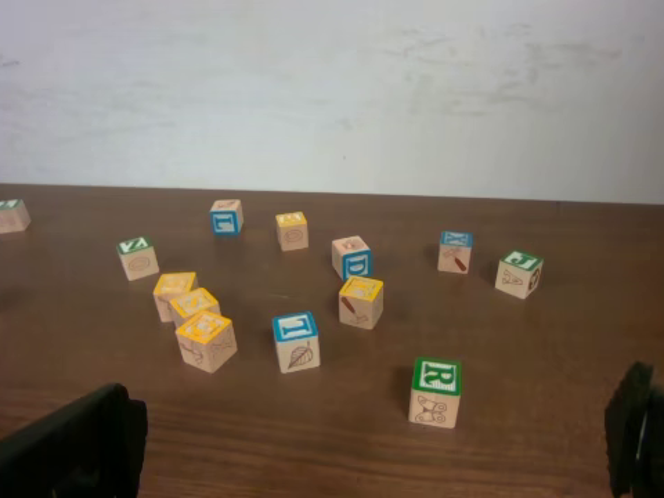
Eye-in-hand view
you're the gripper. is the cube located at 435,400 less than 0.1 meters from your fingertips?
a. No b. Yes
a.
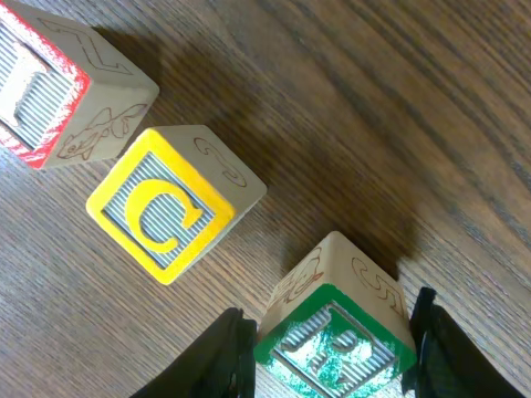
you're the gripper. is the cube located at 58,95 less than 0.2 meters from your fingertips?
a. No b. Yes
b.
